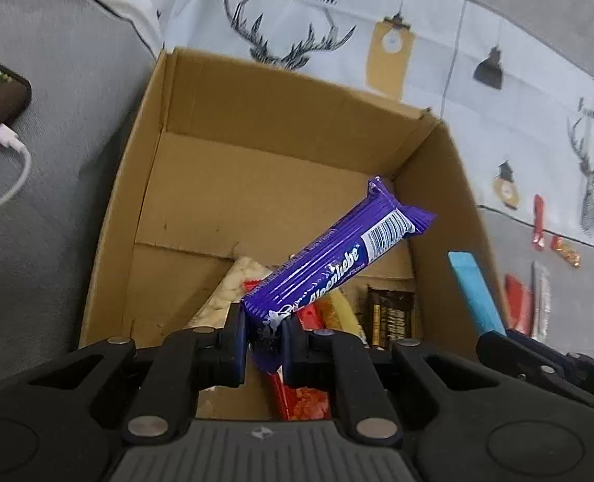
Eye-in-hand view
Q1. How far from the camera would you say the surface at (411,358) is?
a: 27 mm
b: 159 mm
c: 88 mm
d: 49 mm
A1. c

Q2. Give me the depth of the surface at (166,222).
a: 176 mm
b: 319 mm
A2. b

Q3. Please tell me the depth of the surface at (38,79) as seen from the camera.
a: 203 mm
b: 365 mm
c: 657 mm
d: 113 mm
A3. a

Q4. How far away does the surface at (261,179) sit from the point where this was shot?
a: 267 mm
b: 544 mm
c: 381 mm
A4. c

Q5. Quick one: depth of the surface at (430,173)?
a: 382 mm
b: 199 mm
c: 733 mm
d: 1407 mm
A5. a

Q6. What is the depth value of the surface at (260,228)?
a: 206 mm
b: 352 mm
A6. b

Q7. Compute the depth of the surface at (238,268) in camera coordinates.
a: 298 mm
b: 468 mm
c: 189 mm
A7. a

